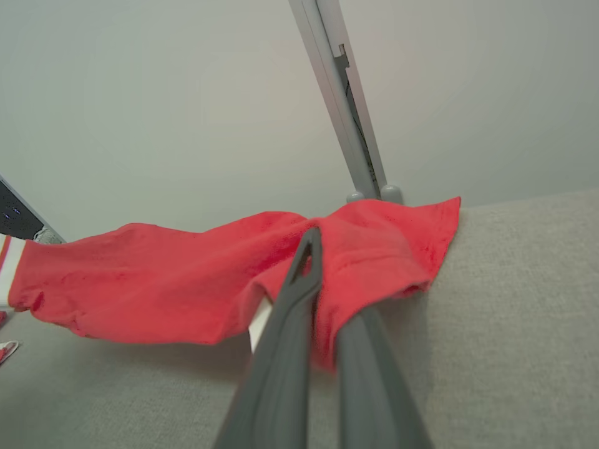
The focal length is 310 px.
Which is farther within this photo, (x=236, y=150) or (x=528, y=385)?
(x=236, y=150)

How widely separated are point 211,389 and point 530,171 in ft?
1.829

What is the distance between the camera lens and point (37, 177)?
33.35 inches

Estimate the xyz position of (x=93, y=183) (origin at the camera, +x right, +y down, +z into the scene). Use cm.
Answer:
(-51.6, -10.3, 80.0)

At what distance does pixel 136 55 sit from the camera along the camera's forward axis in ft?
1.790

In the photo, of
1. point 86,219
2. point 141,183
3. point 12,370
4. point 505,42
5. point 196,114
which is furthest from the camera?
point 86,219

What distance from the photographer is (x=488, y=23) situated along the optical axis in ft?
1.214

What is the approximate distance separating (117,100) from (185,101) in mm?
151

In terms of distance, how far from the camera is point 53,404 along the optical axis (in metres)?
0.263

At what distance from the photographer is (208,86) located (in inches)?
21.40

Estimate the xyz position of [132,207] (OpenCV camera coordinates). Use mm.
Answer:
(-431, -43, 822)

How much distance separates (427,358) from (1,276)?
0.311m

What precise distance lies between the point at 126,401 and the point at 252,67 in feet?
1.557

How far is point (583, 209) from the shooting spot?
223 mm

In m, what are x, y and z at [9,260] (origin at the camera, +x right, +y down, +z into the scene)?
(-0.225, 0.028, 0.247)

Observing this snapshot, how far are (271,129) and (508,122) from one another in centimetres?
39.5

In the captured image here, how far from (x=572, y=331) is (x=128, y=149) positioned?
78.8cm

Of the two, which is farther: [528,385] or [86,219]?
[86,219]

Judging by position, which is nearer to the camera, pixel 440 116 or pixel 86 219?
pixel 440 116

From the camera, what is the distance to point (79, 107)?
0.654 metres

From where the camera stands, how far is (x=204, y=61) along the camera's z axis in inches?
20.40

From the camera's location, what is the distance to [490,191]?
0.518m

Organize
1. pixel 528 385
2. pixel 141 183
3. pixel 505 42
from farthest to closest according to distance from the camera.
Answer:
1. pixel 141 183
2. pixel 505 42
3. pixel 528 385
